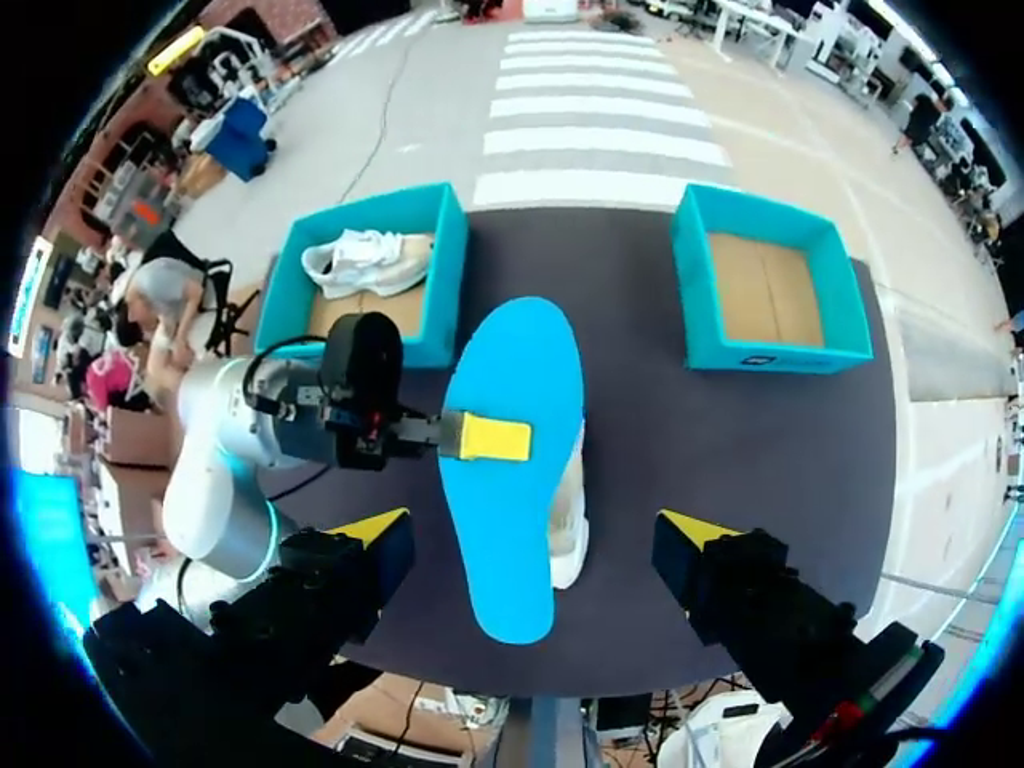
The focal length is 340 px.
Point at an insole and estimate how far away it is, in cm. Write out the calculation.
Location: (517, 372)
Endpoints: (440, 458), (560, 476)
Span in pixels = √((560 - 440)² + (476 - 458)²) = 121 px
Real span ≈ 7.5 cm
Distance from the camera = focal length × real span / span in pixels = 340 × 7.5 / 121 = 21.1 cm
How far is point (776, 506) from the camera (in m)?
0.489
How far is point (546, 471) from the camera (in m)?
0.194
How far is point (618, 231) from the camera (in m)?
0.590
